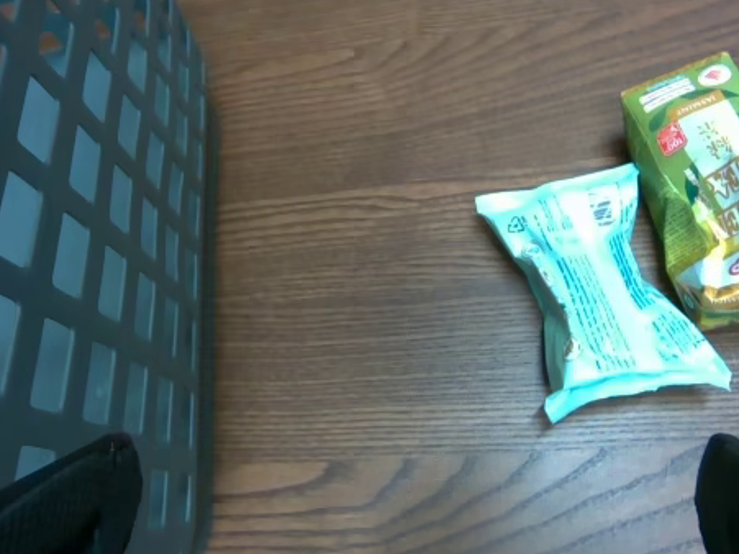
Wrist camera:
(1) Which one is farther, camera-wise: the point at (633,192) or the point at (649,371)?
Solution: point at (633,192)
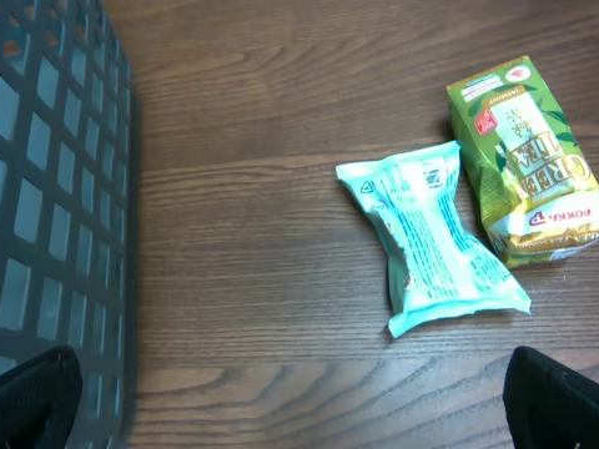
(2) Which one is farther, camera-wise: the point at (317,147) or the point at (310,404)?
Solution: point at (317,147)
